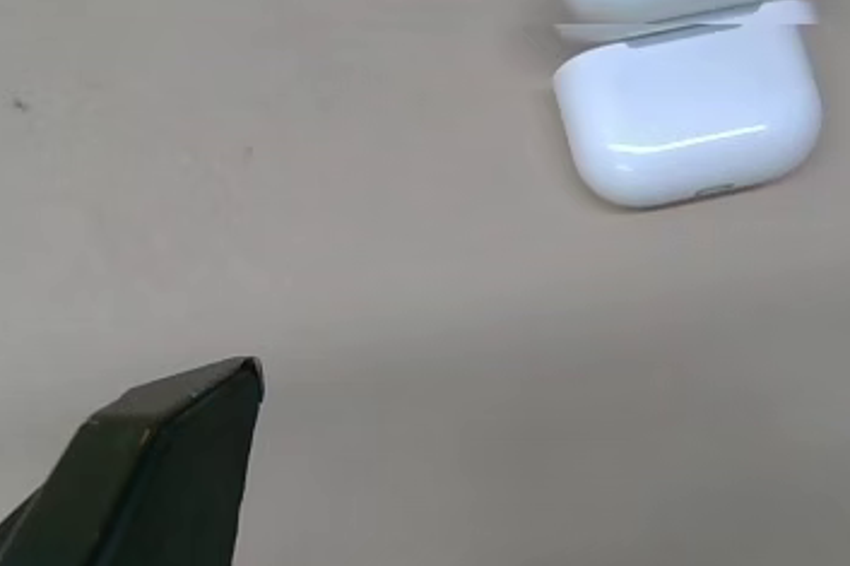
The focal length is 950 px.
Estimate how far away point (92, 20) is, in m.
0.200
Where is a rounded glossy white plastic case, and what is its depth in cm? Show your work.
Location: (694, 109)
Opposite edges: (585, 52), (802, 46)
Size in the image = sqrt((802 - 585)**2 + (52 - 46)**2) = 217 px
Real size ~ 4.2 cm
Distance = focal length * real size / size in the image = 950 * 4.2 / 217 = 18.4 cm
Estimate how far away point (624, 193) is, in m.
0.186
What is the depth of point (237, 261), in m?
0.189
